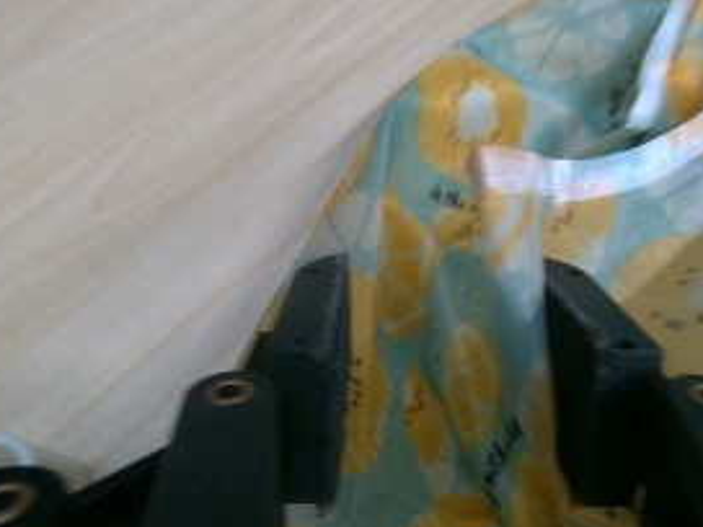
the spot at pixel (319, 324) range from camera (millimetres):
83
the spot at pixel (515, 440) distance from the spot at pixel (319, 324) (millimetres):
40
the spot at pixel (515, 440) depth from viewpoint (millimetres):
93
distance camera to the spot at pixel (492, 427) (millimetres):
100
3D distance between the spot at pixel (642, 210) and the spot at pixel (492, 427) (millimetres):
101
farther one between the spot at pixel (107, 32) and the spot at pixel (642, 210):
spot at pixel (107, 32)
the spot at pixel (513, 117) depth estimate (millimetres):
181
